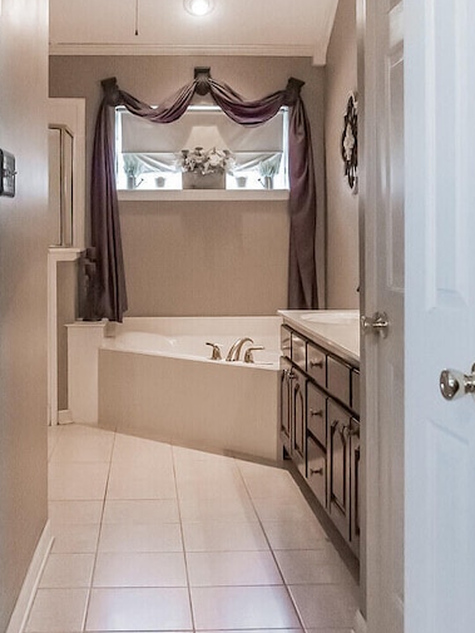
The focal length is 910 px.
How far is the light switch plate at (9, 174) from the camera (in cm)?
244.7
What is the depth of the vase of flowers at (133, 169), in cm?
708.6
